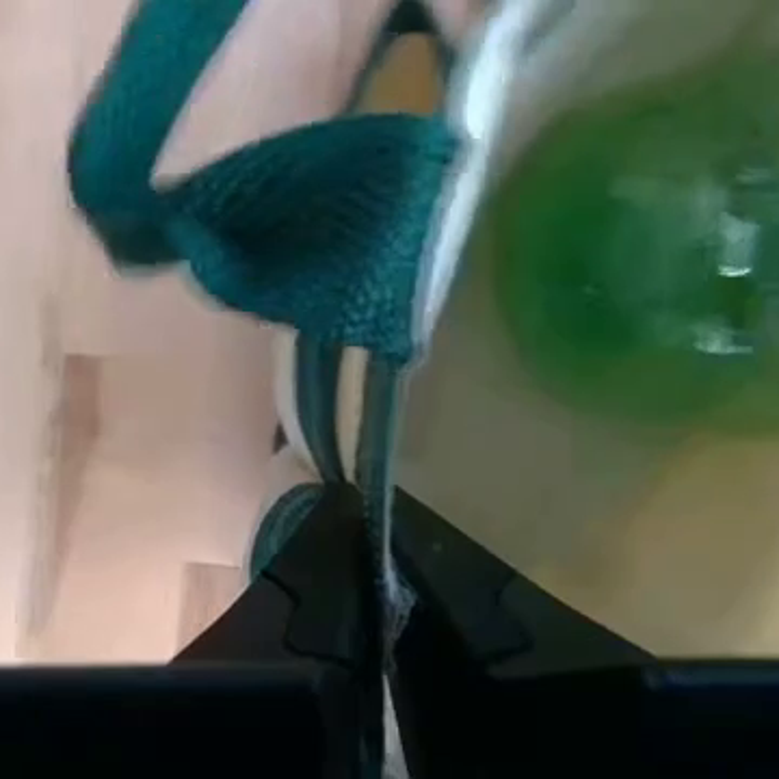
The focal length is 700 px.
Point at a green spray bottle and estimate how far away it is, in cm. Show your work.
Position in the image: (706, 239)
Edge pixels: (742, 55), (742, 427)
Span in the image = 427 − 55 = 372 px
True span ≈ 12.0 cm
Depth = focal length × true span ÷ span in the image = 700 × 12.0 ÷ 372 = 22.6 cm
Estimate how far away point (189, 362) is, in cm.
22.7
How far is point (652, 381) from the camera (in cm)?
22.9
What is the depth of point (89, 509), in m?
0.23
